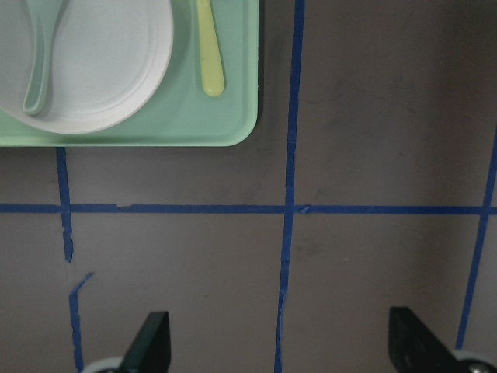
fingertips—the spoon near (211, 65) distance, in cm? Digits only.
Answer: 27.3
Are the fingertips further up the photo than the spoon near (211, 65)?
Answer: no
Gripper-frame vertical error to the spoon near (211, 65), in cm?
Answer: up by 15.8
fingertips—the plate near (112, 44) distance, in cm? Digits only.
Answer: 30.9
